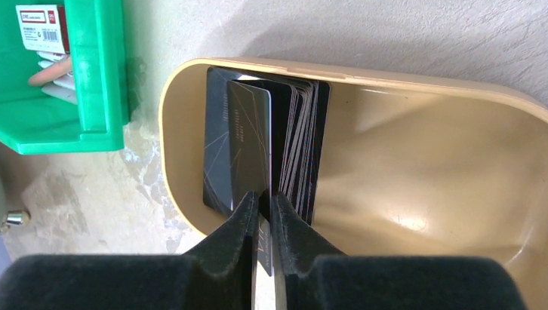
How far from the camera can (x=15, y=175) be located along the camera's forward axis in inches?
18.29

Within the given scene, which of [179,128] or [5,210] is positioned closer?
[179,128]

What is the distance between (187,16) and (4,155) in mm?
436

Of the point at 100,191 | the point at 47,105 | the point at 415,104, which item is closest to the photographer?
the point at 415,104

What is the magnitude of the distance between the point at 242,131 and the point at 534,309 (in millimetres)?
129

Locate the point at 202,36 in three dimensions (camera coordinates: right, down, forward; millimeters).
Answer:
(-45, -75, 208)

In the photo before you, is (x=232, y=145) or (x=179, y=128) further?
(x=179, y=128)

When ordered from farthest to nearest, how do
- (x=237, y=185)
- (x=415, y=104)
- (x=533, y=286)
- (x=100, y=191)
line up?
(x=100, y=191)
(x=237, y=185)
(x=415, y=104)
(x=533, y=286)

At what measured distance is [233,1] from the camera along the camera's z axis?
190 millimetres

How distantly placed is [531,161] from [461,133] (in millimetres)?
27

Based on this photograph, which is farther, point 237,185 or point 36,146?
point 36,146

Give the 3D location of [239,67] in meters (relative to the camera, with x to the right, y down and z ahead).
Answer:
(-0.015, -0.038, 0.145)

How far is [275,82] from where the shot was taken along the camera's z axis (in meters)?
0.14

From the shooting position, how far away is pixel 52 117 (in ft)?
0.88

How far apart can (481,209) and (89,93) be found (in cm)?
24.2

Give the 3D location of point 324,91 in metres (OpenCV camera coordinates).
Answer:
(0.024, -0.030, 0.157)

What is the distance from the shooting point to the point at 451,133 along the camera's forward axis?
0.464ft

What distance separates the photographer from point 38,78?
0.30 meters

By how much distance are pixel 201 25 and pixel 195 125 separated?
2.57 inches

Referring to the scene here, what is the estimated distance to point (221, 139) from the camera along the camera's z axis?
6.94 inches

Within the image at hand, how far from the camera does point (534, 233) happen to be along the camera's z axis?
13.3 centimetres

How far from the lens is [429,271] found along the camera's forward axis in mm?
33

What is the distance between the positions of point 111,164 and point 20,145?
94 millimetres
